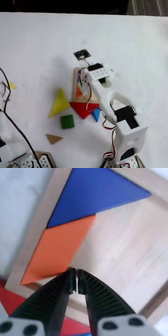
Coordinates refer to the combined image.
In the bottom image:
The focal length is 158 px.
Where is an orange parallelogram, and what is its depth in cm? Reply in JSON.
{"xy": [57, 250], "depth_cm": 11.2}
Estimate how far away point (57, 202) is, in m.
0.101
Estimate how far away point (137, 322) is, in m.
0.077
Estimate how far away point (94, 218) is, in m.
0.103
